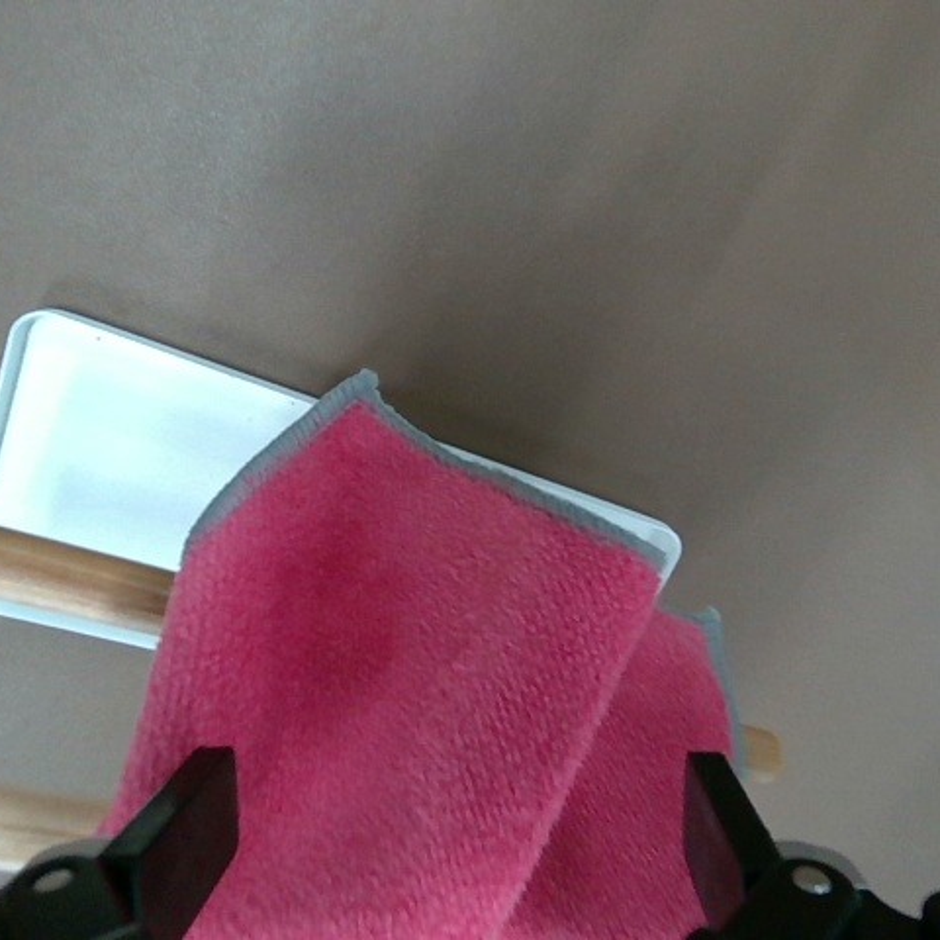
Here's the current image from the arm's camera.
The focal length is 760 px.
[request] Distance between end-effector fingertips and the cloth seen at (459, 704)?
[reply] Around 2.6 centimeters, I'd say.
